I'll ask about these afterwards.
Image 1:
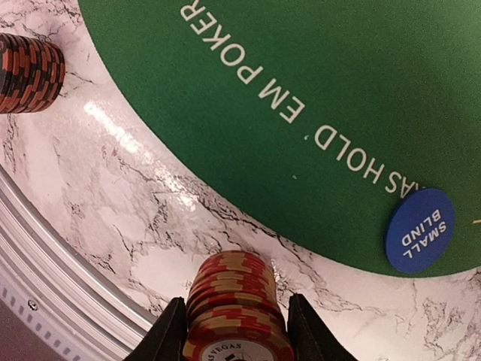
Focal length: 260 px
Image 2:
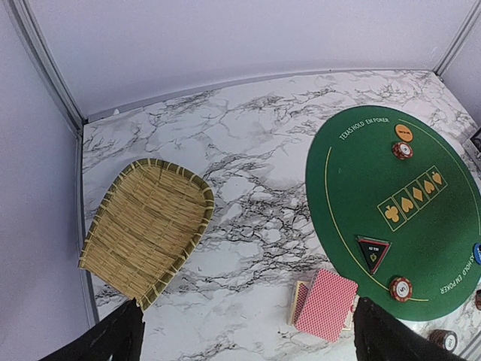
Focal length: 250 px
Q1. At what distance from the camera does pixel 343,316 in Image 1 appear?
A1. 13.0 cm

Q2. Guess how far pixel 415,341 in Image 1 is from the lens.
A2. 13.6 cm

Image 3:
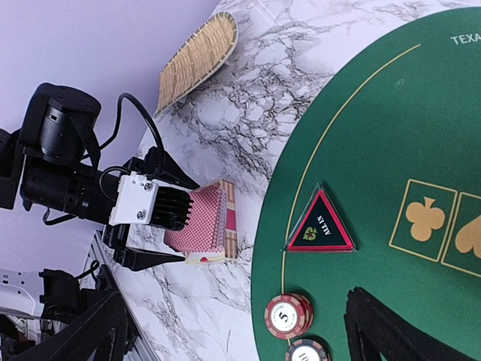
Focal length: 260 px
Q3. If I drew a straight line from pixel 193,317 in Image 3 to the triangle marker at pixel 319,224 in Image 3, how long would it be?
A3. 19.3 cm

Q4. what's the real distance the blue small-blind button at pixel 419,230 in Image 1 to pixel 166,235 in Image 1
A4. 13.1 cm

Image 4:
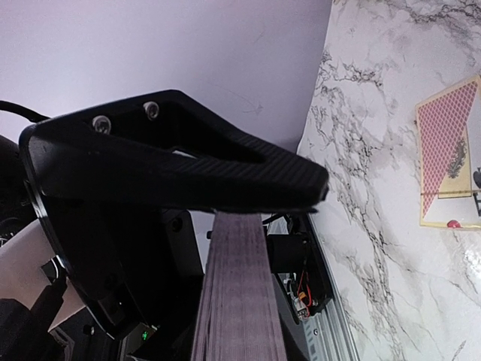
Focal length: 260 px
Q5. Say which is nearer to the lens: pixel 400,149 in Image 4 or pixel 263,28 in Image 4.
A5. Pixel 400,149 in Image 4

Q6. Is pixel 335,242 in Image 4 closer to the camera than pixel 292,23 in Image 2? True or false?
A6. True

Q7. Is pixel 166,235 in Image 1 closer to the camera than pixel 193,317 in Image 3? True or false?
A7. True

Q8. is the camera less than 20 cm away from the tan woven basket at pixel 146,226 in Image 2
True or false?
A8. False

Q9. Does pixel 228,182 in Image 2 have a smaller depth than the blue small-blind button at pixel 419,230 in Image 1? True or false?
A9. False

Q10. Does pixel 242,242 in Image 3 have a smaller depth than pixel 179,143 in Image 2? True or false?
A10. True

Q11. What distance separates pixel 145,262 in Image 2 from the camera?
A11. 33.2 cm

